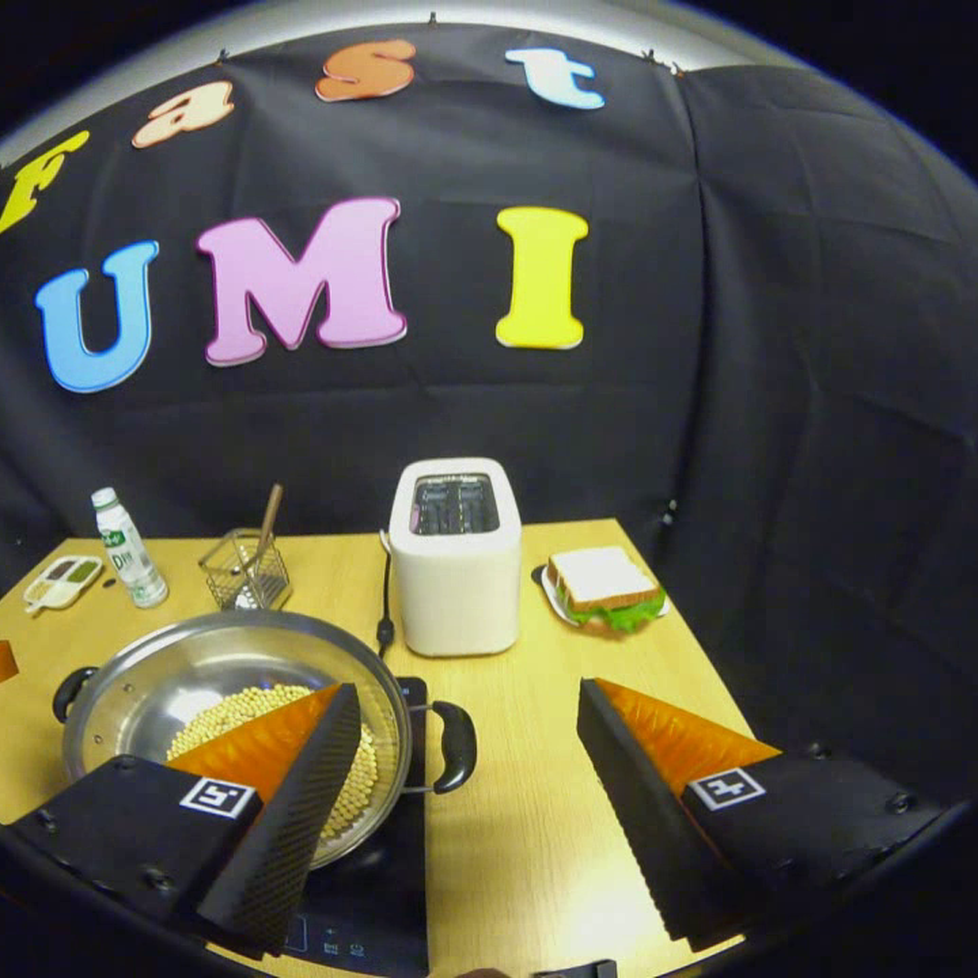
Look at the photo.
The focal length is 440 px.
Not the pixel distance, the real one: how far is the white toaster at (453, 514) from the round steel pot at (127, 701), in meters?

They're about 0.383 m apart.

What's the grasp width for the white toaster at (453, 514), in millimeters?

That'd be about 114 mm.

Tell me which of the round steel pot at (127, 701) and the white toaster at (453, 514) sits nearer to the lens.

That would be the round steel pot.

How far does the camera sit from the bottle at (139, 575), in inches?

Depth: 19.7 in.

